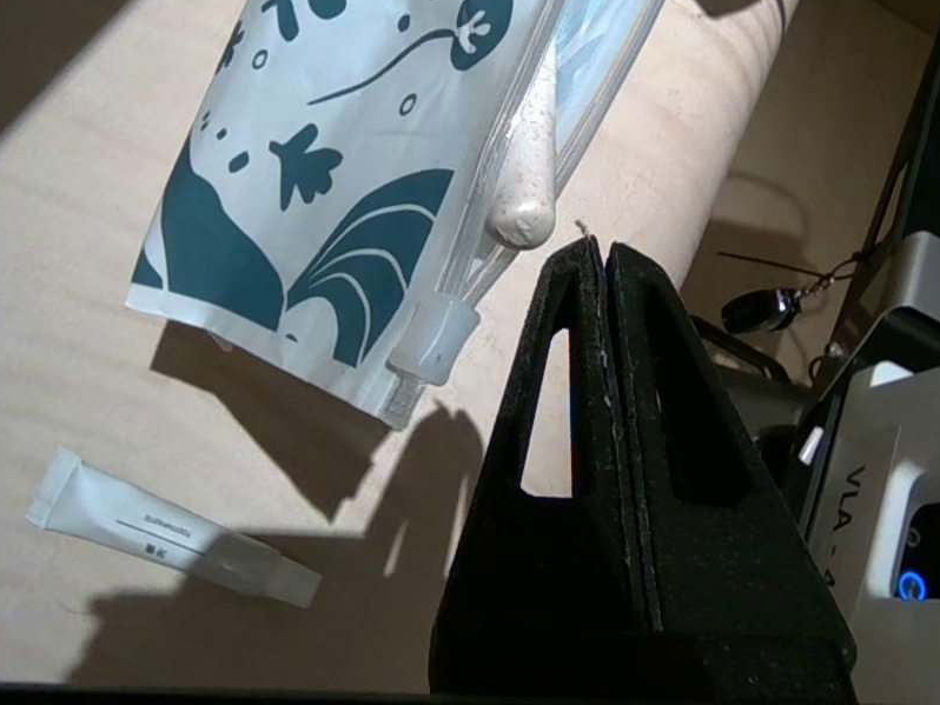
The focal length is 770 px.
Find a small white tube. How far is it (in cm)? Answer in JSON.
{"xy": [169, 546], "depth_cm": 19.0}
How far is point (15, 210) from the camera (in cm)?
21.0
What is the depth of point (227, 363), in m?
0.215
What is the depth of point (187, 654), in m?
0.191
